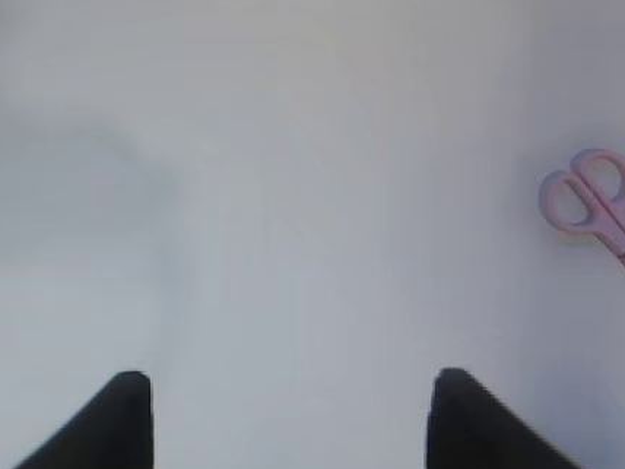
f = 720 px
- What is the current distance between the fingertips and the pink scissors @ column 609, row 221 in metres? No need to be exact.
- 0.33 metres
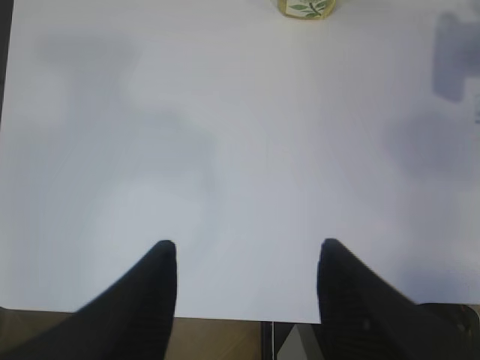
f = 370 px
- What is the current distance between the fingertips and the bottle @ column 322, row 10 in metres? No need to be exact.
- 0.33 metres
